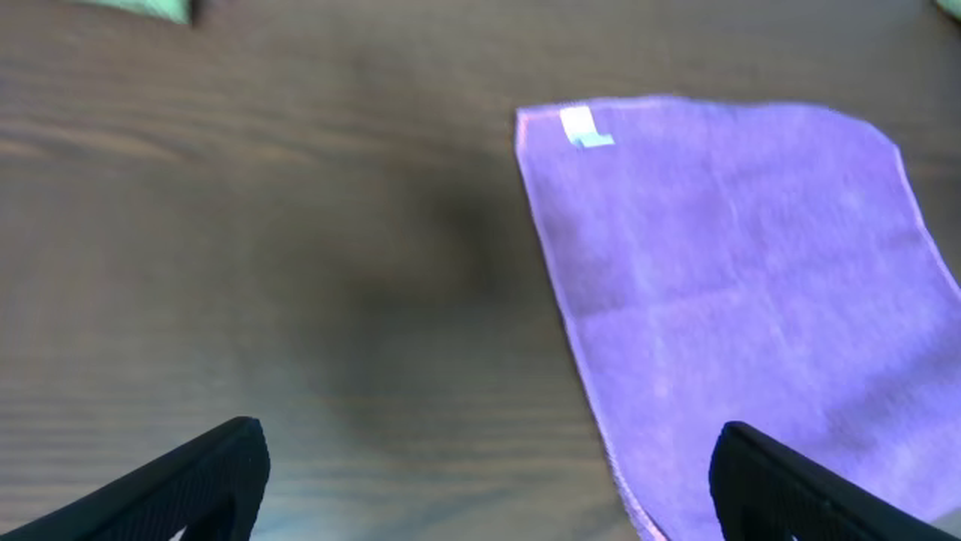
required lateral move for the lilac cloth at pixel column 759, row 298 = right
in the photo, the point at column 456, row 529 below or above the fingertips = below
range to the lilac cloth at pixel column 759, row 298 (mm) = 305
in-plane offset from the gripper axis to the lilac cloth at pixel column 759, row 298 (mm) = right: 173 / down: 77
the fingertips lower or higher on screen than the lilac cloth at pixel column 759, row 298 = lower
